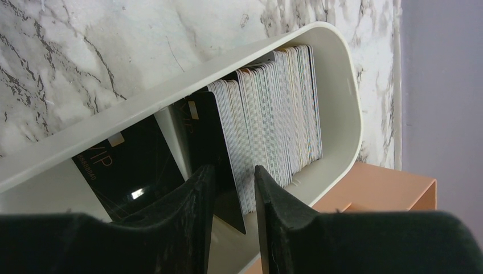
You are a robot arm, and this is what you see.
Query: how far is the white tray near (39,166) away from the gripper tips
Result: 9.2 cm.
